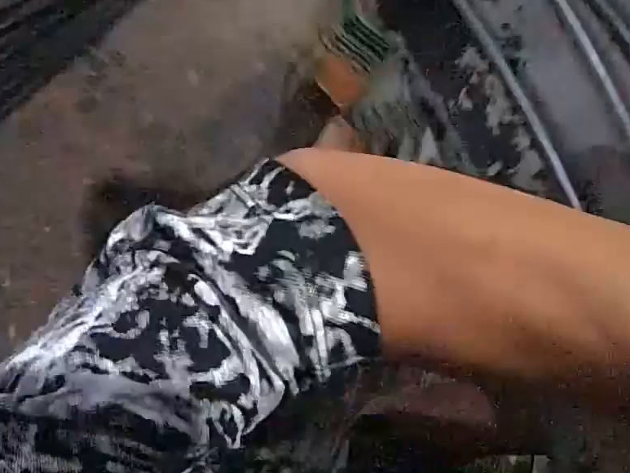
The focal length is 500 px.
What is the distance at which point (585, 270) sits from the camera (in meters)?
0.118

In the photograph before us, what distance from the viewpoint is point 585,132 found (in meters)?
0.203

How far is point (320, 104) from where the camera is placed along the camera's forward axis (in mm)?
2262

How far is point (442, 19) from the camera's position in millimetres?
275

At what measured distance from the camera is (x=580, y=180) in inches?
8.10

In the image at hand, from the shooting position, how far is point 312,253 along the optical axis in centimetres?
14.9

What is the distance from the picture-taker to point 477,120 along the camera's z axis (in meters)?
0.259
